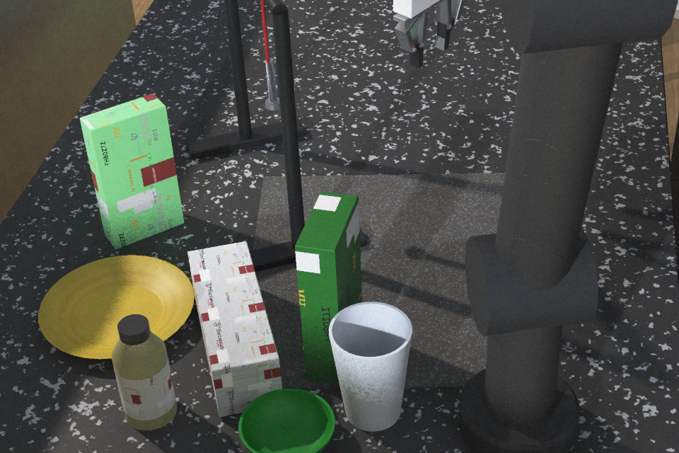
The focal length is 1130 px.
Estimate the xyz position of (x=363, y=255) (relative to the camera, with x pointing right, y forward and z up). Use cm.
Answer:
(2.9, 133.7, -3.4)

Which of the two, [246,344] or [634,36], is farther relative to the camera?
[246,344]

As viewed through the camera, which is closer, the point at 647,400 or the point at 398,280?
the point at 647,400

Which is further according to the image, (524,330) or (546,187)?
(524,330)

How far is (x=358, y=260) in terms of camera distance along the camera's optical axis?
46.02 inches

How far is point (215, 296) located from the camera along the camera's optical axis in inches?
46.75

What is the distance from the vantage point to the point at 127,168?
131.6cm

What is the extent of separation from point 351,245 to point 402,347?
12.8 centimetres

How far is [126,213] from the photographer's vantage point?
53.10 inches

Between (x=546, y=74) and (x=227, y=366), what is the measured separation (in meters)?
0.48

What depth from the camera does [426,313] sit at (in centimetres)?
125.1

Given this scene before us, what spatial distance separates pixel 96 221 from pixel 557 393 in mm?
629

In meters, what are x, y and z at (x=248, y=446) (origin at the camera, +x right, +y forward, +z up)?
(-0.087, 1.077, -0.211)

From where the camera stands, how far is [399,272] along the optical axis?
1310 mm

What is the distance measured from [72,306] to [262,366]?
28.5 centimetres

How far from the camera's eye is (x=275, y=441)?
1112 mm

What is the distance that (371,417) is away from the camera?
3.629 feet
